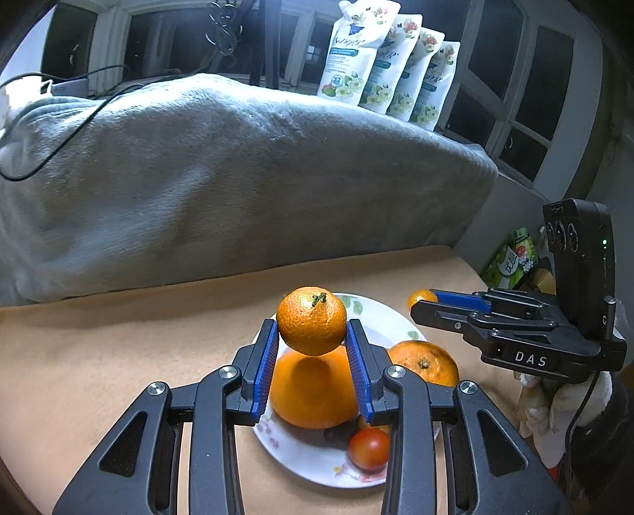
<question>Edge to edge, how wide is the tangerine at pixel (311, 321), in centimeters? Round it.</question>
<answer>That'd be about 3cm.</answer>
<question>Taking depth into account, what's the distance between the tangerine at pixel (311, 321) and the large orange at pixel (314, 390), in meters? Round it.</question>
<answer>Roughly 0.06m in a straight line.</answer>
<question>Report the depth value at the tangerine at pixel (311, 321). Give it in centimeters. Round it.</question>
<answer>Roughly 11cm from the viewpoint.</answer>
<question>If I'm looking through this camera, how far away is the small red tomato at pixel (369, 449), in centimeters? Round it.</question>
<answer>About 13cm.</answer>
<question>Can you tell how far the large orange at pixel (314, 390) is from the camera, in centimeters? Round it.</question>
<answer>Approximately 14cm.</answer>
